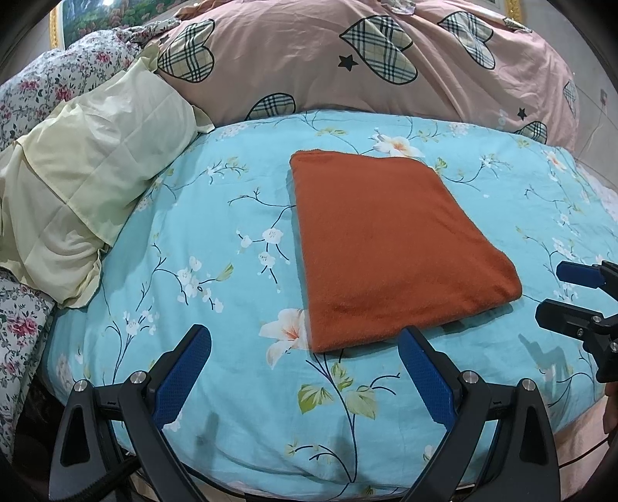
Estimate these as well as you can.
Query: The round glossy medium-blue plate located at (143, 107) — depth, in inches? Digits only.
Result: not in the image
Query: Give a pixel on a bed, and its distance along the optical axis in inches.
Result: (193, 216), 14 in
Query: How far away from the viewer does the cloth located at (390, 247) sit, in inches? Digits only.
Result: 9
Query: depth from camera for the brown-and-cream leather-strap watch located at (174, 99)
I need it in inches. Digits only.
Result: not in this picture
